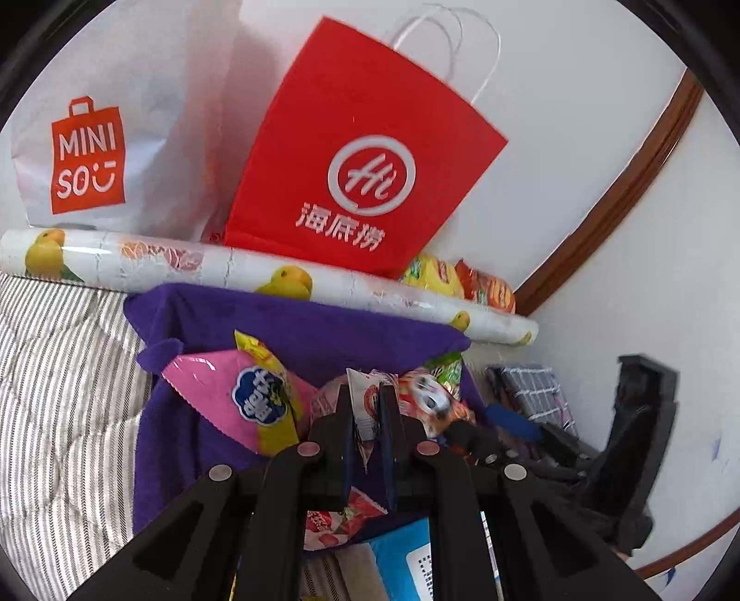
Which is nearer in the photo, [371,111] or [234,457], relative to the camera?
[234,457]

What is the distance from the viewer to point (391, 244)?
12.49 inches

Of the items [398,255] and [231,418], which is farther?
[398,255]

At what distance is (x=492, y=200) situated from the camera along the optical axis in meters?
0.44

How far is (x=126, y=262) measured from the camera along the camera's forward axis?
0.549 feet

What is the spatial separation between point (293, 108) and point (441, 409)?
28.6cm

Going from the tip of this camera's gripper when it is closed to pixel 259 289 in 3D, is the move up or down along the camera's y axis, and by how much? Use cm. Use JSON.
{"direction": "up", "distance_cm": 6.3}

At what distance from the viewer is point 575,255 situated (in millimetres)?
556

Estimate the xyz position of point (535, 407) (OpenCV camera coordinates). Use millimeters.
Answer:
(267, 135, 373)

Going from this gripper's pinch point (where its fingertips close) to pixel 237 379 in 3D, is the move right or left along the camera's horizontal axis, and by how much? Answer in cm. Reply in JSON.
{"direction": "left", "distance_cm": 7.4}

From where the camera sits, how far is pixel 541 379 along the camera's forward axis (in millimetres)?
460

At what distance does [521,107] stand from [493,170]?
126 millimetres

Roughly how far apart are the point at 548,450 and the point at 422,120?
0.30 meters

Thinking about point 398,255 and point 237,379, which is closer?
point 237,379

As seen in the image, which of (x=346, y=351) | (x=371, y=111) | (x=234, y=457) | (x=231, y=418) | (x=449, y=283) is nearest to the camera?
(x=231, y=418)

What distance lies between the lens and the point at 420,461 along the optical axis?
0.237 ft

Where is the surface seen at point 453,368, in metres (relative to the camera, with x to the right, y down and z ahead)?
(0.092, 0.048, 0.281)

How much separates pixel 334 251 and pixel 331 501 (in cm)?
27.3

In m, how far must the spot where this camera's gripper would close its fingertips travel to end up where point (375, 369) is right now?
0.17

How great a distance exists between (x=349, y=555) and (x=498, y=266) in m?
0.62

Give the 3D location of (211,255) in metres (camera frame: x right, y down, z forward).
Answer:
(-0.130, -0.055, 0.210)

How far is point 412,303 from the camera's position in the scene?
0.33m

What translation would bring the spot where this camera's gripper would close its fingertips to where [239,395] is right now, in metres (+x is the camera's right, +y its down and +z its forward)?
(-0.073, 0.008, 0.020)

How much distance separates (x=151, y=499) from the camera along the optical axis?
0.10 meters

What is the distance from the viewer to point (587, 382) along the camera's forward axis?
51.5 cm

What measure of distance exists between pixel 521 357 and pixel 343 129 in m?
0.56

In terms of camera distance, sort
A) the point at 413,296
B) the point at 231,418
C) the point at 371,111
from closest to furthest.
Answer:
the point at 231,418
the point at 371,111
the point at 413,296
